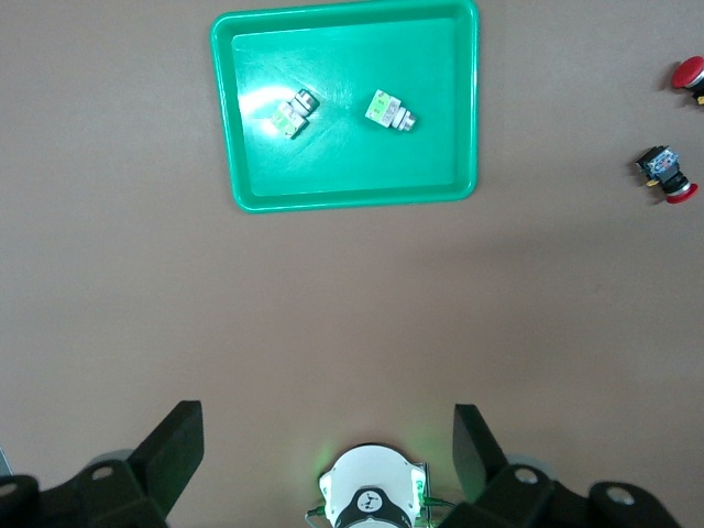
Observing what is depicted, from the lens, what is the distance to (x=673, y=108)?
571mm

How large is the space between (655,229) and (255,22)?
62.7 cm

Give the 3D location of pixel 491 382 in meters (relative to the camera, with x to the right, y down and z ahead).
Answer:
(0.225, 0.188, 0.705)

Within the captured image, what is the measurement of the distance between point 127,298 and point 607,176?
2.438 ft

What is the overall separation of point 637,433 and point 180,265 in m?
0.81

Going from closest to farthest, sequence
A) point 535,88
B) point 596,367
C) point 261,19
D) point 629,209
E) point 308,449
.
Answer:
point 261,19 < point 535,88 < point 629,209 < point 596,367 < point 308,449

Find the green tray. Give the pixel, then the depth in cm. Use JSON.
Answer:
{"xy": [352, 201], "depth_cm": 59.8}

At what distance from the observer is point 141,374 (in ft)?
2.33

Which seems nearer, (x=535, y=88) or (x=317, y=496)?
(x=535, y=88)

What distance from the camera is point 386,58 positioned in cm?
56.0

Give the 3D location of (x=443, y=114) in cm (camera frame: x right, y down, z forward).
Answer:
(12.1, -21.0, 58.0)

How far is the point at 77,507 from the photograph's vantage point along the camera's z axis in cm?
9.5

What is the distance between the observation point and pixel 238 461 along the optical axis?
2.498 feet

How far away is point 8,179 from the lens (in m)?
0.61

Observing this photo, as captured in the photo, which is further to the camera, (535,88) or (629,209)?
(629,209)

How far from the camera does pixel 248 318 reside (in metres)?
0.68

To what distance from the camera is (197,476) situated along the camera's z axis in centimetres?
77.4

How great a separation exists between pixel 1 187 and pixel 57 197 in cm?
8.0
